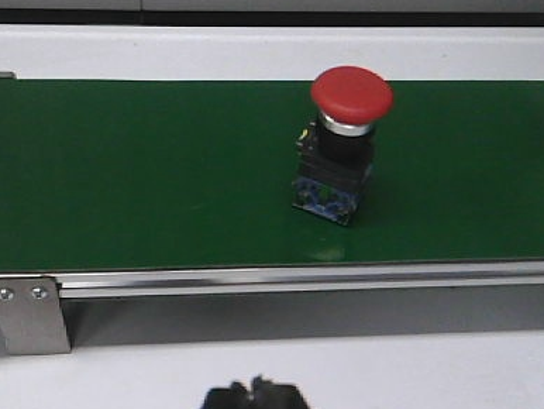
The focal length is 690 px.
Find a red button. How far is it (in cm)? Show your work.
Pixel: (354, 96)
Opposite edges: (312, 95), (392, 95)
Apparent size = 392 - 312 = 80 px
Real size ~ 3.9 cm
Distance from the camera = focal length * real size / apparent size = 690 * 3.9 / 80 = 33.6 cm
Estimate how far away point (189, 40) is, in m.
0.585
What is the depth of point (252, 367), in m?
0.400
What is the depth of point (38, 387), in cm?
38.1
